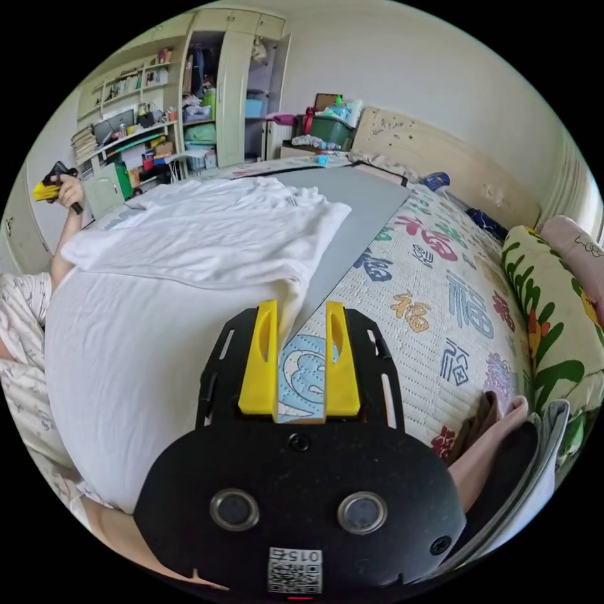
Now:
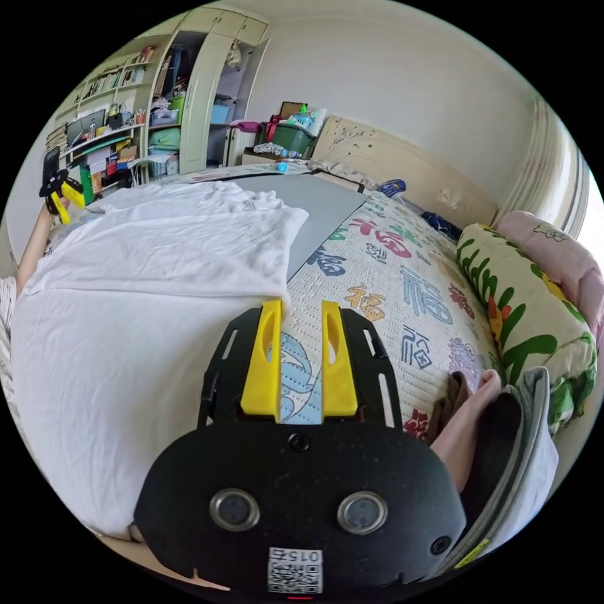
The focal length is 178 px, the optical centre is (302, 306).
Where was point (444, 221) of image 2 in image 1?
[489, 219]
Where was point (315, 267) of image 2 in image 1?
[361, 271]
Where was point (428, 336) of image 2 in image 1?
[468, 351]
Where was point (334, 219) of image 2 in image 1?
[379, 217]
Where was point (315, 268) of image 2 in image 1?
[361, 272]
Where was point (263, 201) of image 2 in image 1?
[306, 198]
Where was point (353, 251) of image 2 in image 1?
[399, 253]
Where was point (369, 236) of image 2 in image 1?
[416, 237]
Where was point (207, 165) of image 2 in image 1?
[246, 158]
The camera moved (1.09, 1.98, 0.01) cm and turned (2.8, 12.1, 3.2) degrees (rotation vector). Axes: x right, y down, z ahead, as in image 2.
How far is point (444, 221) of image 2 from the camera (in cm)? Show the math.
Same point in image 1: (489, 219)
Lens distortion: too large to triangulate
Depth ≈ 122.3 cm
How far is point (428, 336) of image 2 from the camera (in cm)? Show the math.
Same point in image 1: (468, 351)
Lens distortion: too large to triangulate
Depth ≈ 26.7 cm
